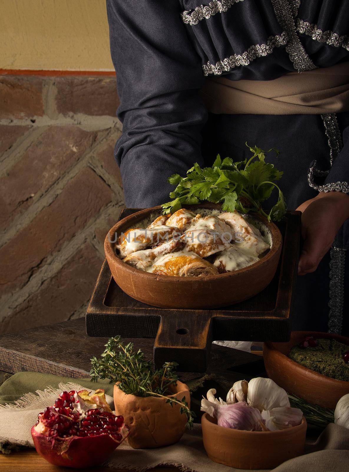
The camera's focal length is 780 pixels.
I want to know how far the dark wooden stand located at (199, 324) is from the camera.
[A] 65 cm
[B] 94 cm
[B]
Compute the norm of the vector from the terracotta pottery located at (191, 285) to the clay pot with thyme located at (145, 395).
[A] 15 cm
[B] 23 cm
[A]
What's nearer the camera in this picture, the fresh cilantro garnish or point (114, 312)?
[A] point (114, 312)
[B] the fresh cilantro garnish
[A]
How far are the fresh cilantro garnish located at (230, 185) and the thyme sprig located at (137, 374) from each other?
[A] 32 cm
[B] 15 cm
[A]
Where along the depth axis is the clay bowl with chicken located at (193, 256), counting from the camera?
[A] 62 cm
[B] 99 cm
[B]
